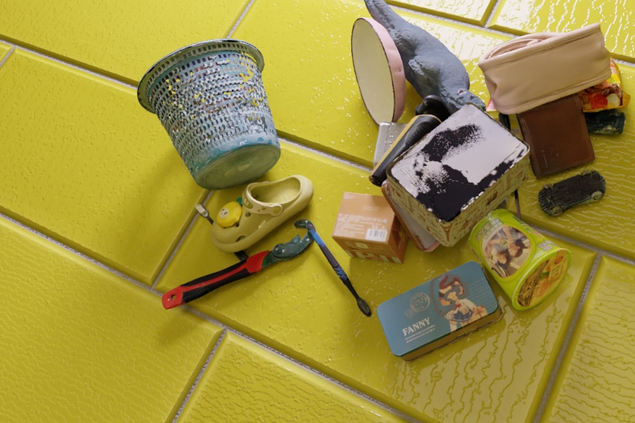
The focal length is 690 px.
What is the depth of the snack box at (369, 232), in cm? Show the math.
Edges: (331, 236), (407, 236)
Physical span across the view ≈ 11.8 cm
Span in the image = 407 - 331 = 76 px
Depth = focal length × physical span / span in the image = 690 × 11.8 / 76 = 107.1 cm
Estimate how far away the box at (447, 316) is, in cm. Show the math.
Edges: (385, 337), (491, 286)
Physical span across the view ≈ 17.2 cm
Span in the image = √((491 - 385)² + (337 - 286)²) = 118 px
Depth = focal length × physical span / span in the image = 690 × 17.2 / 118 = 100.6 cm
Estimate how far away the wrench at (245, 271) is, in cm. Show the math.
Edges: (162, 303), (312, 239)
Physical span across the view ≈ 26.8 cm
Span in the image = √((312 - 162)² + (303 - 239)²) = 163 px
Depth = focal length × physical span / span in the image = 690 × 26.8 / 163 = 113.4 cm
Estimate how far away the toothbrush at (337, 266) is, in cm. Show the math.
Edges: (306, 222), (369, 316)
Physical span across the view ≈ 18.1 cm
Span in the image = √((369 - 306)² + (316 - 222)²) = 113 px
Depth = focal length × physical span / span in the image = 690 × 18.1 / 113 = 110.5 cm
